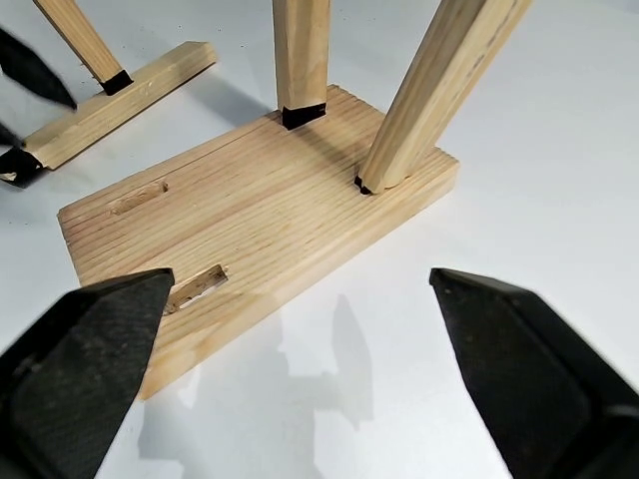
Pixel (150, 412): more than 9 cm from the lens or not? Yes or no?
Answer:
yes
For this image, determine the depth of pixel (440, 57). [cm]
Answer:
12.3 cm
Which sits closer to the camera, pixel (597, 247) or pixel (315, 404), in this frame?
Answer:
pixel (315, 404)
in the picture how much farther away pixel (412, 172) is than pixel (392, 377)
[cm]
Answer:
3.6 cm
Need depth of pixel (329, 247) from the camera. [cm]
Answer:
17.0 cm
